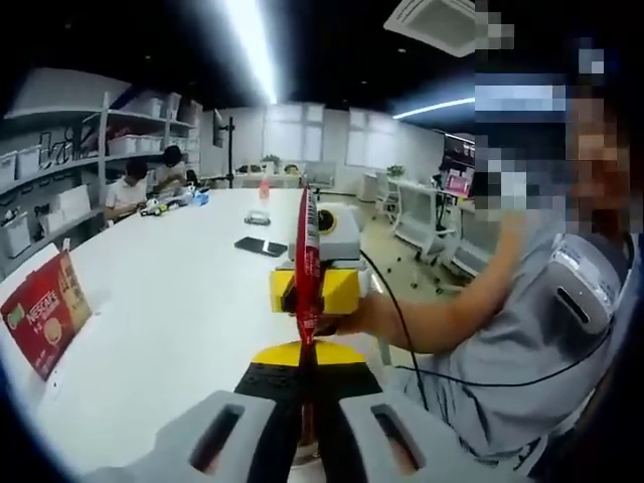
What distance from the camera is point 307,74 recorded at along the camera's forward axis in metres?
2.954

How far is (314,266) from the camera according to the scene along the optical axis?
12.2cm

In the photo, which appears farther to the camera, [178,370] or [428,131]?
[428,131]

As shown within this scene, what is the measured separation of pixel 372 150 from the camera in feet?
15.967

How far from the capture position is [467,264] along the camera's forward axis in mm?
1339

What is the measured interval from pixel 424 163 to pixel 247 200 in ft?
17.559

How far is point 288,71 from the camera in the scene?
9.212 feet

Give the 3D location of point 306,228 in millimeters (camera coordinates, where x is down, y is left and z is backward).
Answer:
(-8, 5, -122)

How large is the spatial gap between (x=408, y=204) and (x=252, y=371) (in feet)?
6.670

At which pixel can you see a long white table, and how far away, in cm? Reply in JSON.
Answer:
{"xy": [171, 312], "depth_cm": 34.8}

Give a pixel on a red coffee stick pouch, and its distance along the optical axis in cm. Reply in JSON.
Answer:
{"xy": [306, 252], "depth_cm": 11.9}

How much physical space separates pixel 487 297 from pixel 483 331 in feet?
0.279

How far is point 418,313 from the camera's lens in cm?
31.1

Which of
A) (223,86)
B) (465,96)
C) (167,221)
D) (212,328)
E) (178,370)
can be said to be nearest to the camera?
(178,370)

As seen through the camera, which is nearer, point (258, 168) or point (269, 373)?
point (269, 373)

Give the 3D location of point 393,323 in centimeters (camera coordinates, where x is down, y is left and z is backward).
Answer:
(12.3, -12.2, -29.5)

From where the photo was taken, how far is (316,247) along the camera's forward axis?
12.5 centimetres

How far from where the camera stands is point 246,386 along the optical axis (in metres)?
0.065

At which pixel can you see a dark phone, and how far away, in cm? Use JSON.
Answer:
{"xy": [262, 247], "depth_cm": 67.0}

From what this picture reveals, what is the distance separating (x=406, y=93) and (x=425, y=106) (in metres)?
0.682

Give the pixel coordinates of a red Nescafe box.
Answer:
(40, 320)
